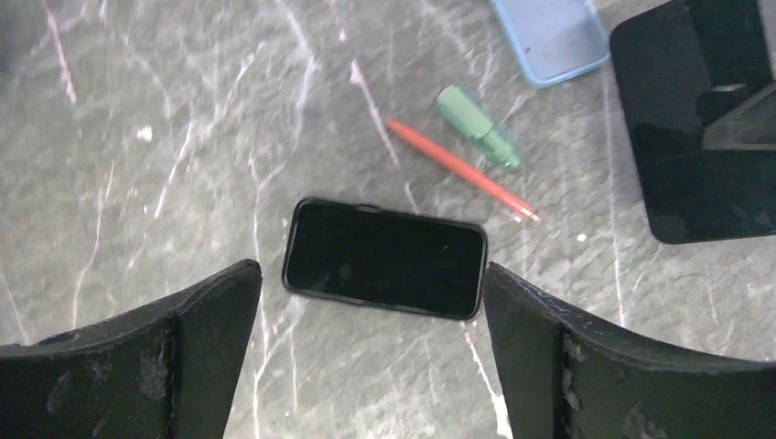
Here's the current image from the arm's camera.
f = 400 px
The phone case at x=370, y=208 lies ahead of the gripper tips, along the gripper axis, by 11.9 centimetres.
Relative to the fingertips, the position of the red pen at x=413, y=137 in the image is higher.
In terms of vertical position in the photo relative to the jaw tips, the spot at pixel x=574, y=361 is further down.
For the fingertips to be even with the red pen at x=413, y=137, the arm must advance 17.0 centimetres.
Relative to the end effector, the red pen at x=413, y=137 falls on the right.
